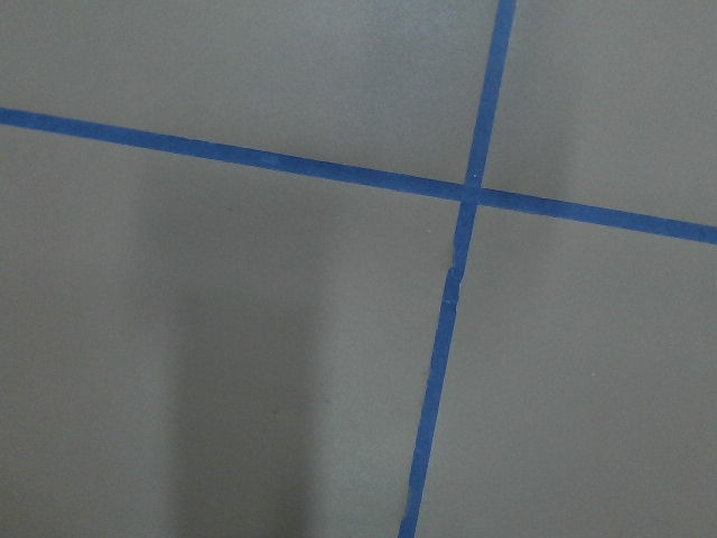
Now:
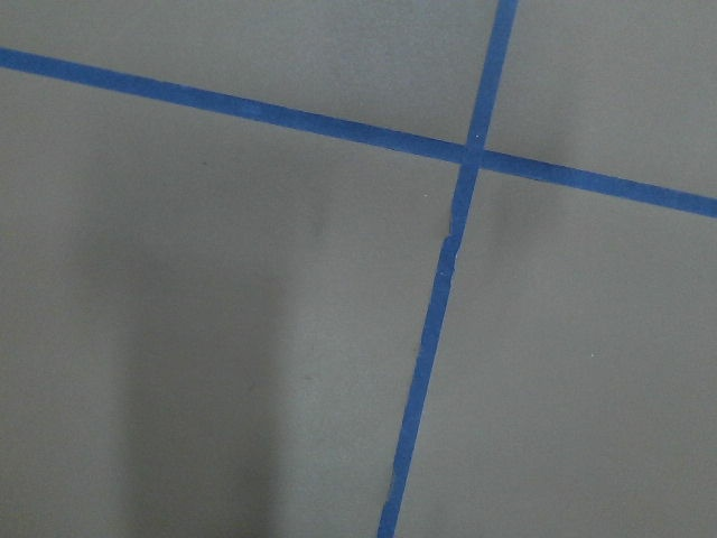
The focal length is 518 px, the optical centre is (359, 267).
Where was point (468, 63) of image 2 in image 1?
[464, 111]
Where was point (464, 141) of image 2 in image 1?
[463, 181]
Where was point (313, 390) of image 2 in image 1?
[332, 412]
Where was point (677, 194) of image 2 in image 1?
[665, 221]
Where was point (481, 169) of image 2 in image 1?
[479, 205]
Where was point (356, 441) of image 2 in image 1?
[374, 459]
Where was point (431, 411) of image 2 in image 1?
[443, 430]
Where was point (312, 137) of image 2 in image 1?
[325, 182]
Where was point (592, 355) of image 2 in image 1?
[592, 375]
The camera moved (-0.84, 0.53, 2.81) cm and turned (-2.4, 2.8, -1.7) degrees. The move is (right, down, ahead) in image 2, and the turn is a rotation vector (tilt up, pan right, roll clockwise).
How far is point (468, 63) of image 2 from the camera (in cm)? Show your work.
Same point in image 1: (464, 111)
Lens distortion: small
Without the rotation = (464, 111) rotated by (2.4, -2.8, 1.7) degrees = (444, 91)
Parallax in y = 91 - 63 = 28 px
Pixels from centre = 91 - 267 = -176 px
Depth = (focal length * move down - pixels from centre * move ahead) / parallax = (518 * 0.53 - (-176) * 2.81) / 28 = (274.54 - (-494.56)) / 28 = 769.1 / 28 = 27.5 cm
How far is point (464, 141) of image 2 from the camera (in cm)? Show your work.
Same point in image 1: (463, 181)
Lens distortion: small
Without the rotation = (463, 181) rotated by (2.4, -2.8, 1.7) degrees = (440, 162)
Parallax in x = 440 - 464 = -24 px
Pixels from centre = 440 - 359 = 81 px
Depth = (focal length * move right - pixels from centre * move ahead) / parallax = (518 * (-0.84) - 81 * 2.81) / (-24) = (-435.12 - 227.61) / (-24) = -662.73 / (-24) = 27.6 cm
